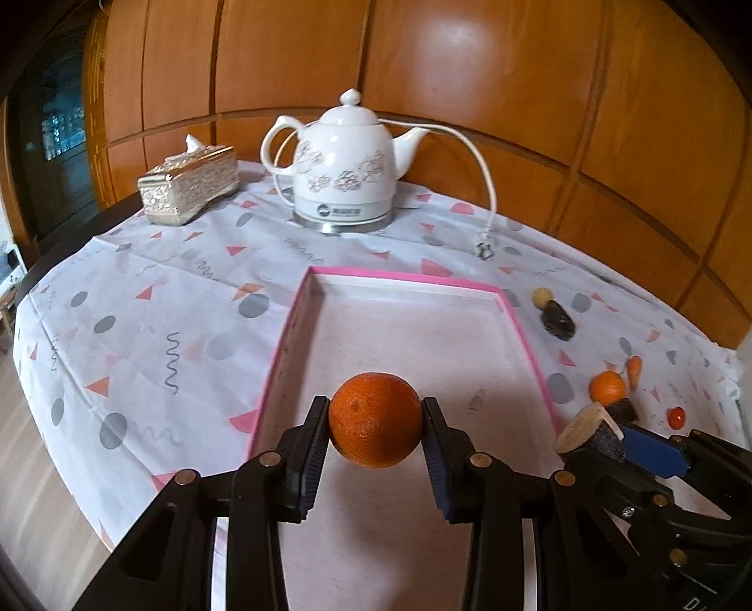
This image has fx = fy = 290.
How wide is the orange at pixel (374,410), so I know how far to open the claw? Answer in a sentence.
From the image, the width of the orange at pixel (374,410) is estimated at 3.5cm.

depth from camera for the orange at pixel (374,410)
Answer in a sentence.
Looking through the camera, the orange at pixel (374,410) is about 9.9cm away.

